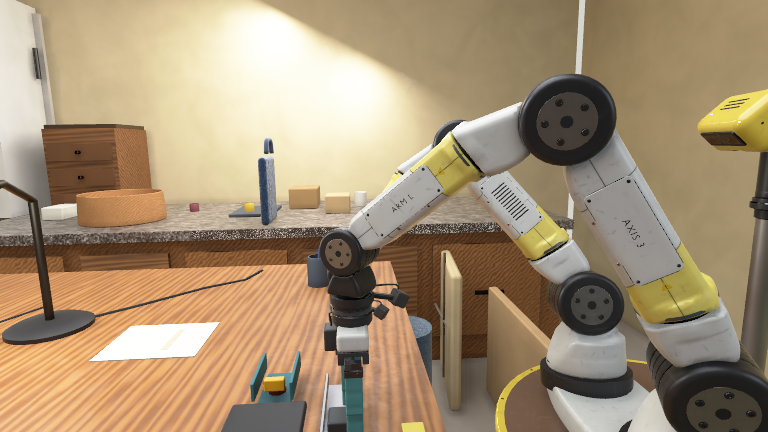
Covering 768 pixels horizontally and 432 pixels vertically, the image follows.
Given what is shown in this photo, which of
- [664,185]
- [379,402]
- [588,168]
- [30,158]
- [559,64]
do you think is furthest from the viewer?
[559,64]

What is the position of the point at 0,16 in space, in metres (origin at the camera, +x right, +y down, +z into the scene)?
(-2.721, -1.416, 3.098)

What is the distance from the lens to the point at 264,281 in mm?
2012

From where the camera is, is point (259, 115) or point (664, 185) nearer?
point (664, 185)

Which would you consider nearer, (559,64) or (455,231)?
(455,231)

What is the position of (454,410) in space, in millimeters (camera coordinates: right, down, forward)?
(373, 1028, 2309)

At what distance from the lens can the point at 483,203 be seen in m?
0.88

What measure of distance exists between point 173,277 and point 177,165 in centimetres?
195.4

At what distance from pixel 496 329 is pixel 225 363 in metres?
1.48

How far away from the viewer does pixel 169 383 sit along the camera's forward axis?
45.51 inches

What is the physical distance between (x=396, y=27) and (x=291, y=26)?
87.6 centimetres

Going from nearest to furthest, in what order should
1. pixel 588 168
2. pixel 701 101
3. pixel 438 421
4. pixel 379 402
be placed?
1. pixel 588 168
2. pixel 438 421
3. pixel 379 402
4. pixel 701 101

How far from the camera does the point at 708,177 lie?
8.429 ft

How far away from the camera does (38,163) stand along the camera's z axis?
3435 millimetres

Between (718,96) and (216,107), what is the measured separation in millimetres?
3537

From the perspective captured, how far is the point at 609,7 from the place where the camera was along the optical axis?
11.478ft

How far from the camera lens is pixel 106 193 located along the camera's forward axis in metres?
3.06

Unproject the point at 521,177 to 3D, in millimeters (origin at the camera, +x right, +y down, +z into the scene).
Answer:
(1252, -351, 3977)

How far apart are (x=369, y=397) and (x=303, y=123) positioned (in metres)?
3.03

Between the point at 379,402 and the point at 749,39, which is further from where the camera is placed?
the point at 749,39

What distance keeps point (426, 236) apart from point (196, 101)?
2335 millimetres

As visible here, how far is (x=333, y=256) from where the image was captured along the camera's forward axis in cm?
64.6

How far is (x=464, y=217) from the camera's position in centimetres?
288.5
